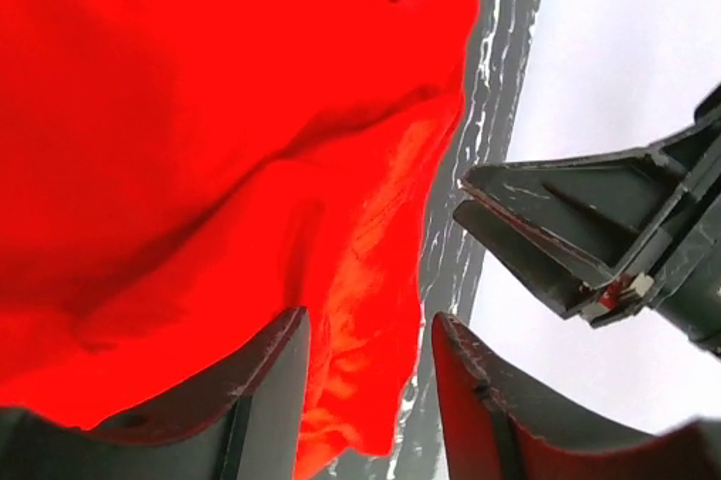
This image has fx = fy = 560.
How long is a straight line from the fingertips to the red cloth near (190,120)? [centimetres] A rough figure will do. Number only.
8
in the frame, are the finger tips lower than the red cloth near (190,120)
yes
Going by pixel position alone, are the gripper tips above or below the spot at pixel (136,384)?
above
